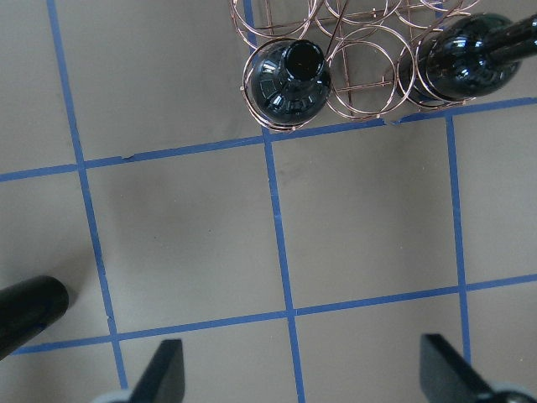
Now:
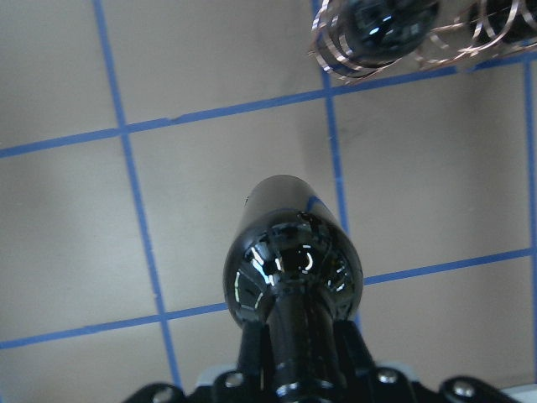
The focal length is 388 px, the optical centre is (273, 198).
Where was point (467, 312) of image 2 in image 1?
[398, 344]
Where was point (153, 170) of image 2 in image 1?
[108, 203]
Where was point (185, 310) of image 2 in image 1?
[133, 332]
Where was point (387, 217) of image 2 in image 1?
[321, 253]
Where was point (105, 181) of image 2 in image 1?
[63, 212]
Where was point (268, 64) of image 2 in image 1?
[213, 111]
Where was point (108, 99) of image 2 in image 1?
[68, 138]
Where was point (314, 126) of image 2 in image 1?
[254, 168]
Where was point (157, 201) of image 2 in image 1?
[110, 231]
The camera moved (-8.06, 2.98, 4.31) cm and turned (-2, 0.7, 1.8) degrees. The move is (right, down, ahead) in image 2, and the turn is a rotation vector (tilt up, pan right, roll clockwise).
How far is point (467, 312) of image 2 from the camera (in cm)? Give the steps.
Match in image 1: (398, 344)
Lens distortion: small
Corrected for the turn = (398, 344) rotated by (2, -0.7, -1.8) degrees = (396, 324)
Shift in x = 396 − 467 = -71 px
Pixels from centre = 396 − 273 = 123 px
Depth = (focal length × move right − pixels from centre × move ahead) / shift = (388 × (-8.06) − 123 × 4.31) / (-71) = (-3127.28 − 530.13) / (-71) = -3657.41 / (-71) = 51.5 cm
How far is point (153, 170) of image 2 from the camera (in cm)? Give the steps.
Match in image 1: (108, 203)
Lens distortion: small
Corrected for the turn = (108, 203) rotated by (2, -0.7, -1.8) degrees = (102, 195)
Shift in x = 102 − 153 = -51 px
Pixels from centre = 102 − 273 = -171 px
Depth = (focal length × move right − pixels from centre × move ahead) / shift = (388 × (-8.06) − (-171) × 4.31) / (-51) = (-3127.28 − (-737.01)) / (-51) = -2390.27 / (-51) = 46.9 cm
